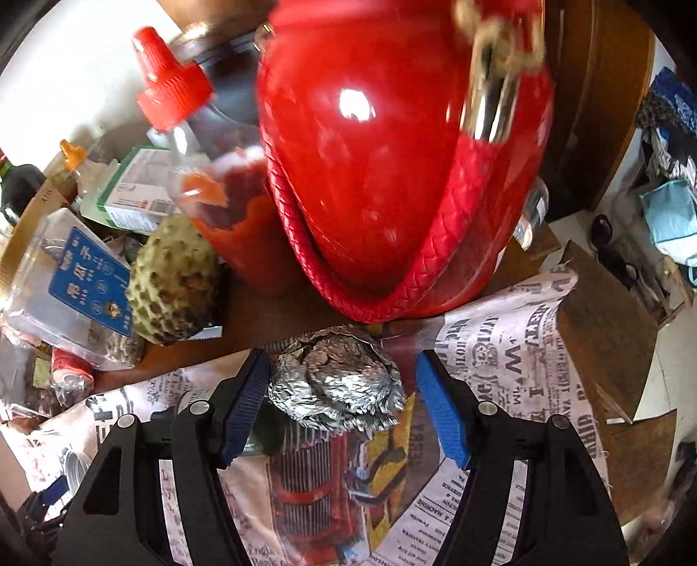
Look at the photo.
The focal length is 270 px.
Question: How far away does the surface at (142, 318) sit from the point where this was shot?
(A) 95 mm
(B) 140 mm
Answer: B

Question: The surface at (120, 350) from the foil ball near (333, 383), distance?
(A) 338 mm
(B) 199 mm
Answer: B

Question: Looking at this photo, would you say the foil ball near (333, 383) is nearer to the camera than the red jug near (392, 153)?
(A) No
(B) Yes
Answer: A

